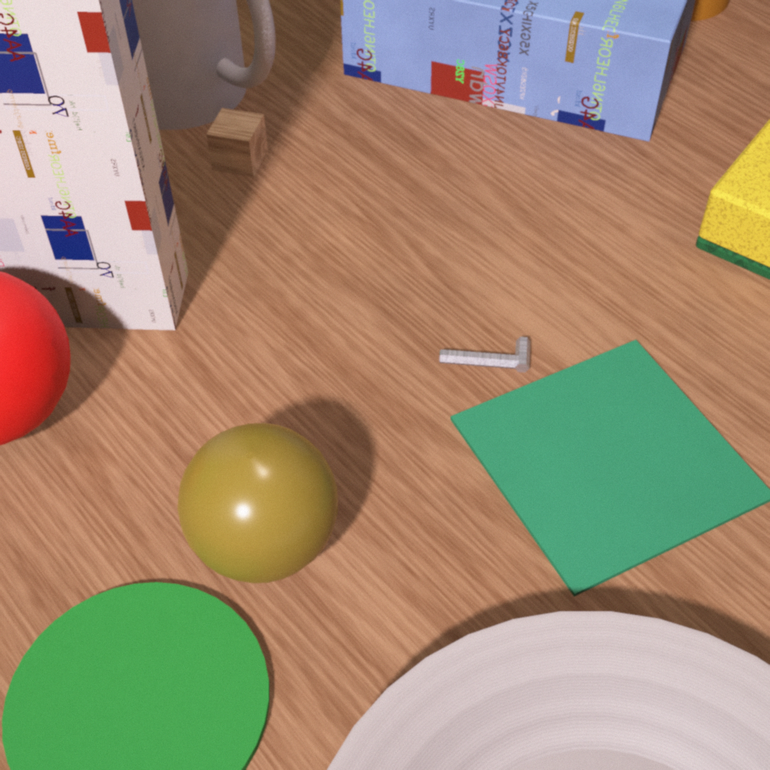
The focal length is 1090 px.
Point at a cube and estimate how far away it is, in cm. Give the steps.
Location: (237, 142)
Edge pixels: (232, 172), (242, 111)
Apparent size = sqrt((242 - 232)**2 + (172 - 111)**2) = 62 px
Real size ~ 3.1 cm
Depth = focal length * real size / apparent size = 1090 * 3.1 / 62 = 54.5 cm
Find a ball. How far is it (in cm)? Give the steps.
Location: (257, 503)
Edge pixels: (200, 559), (314, 445)
Apparent size = sqrt((314 - 200)**2 + (559 - 445)**2) = 161 px
Real size ~ 5.5 cm
Depth = focal length * real size / apparent size = 1090 * 5.5 / 161 = 37.2 cm
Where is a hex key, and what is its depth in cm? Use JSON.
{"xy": [491, 359], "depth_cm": 46.3}
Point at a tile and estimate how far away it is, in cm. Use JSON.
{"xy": [609, 464], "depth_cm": 43.0}
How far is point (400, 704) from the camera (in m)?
0.349
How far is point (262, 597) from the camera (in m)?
0.397
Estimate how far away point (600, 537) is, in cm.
40.9
